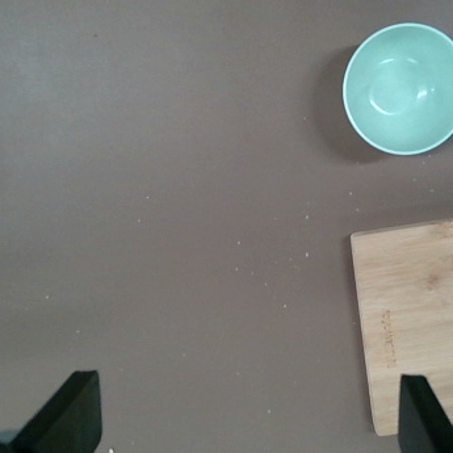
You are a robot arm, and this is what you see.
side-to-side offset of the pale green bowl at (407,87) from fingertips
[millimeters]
134 mm right

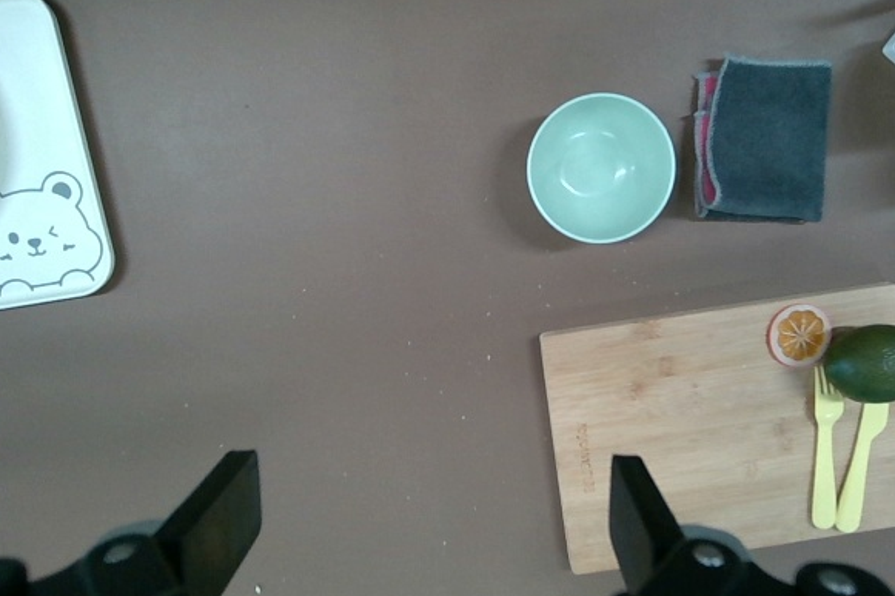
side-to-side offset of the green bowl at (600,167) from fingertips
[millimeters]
118 mm right

